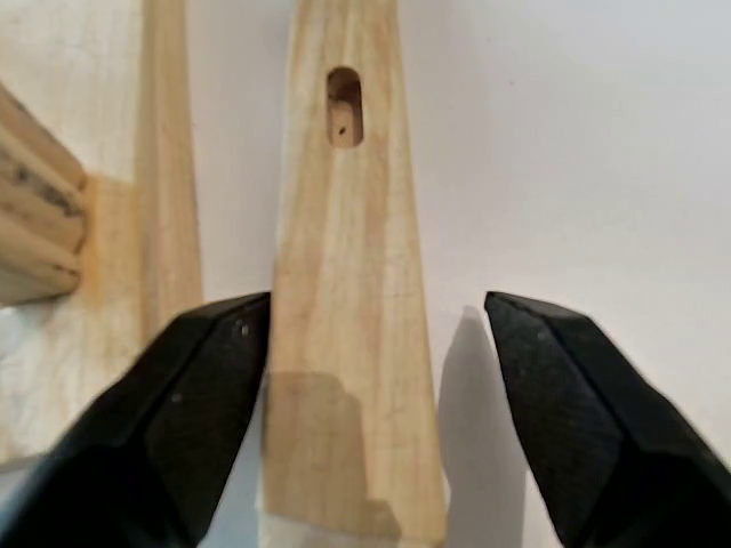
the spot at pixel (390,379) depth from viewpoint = 80 mm
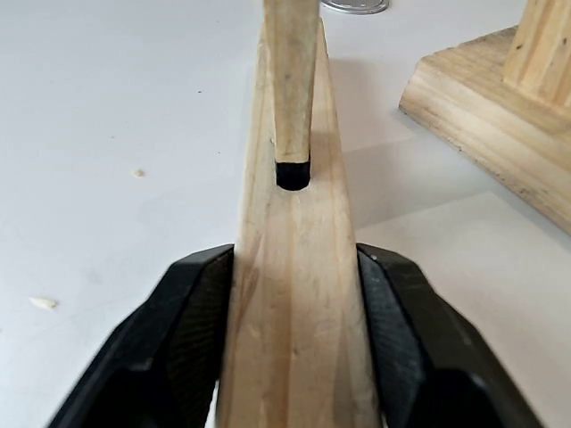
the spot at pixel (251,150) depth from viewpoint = 107 mm
